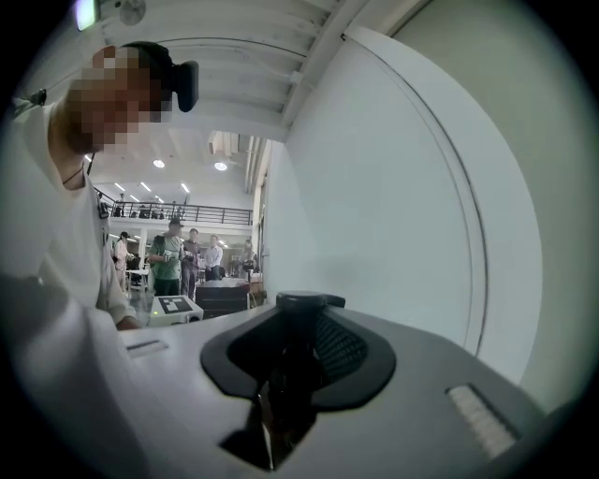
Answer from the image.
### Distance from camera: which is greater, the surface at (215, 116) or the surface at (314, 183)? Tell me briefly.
The surface at (215, 116) is farther.

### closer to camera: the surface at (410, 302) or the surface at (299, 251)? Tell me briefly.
The surface at (410, 302) is closest.

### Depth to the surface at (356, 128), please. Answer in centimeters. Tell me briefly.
46.3 cm or so.

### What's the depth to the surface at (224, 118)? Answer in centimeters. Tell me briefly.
About 103.3 cm.

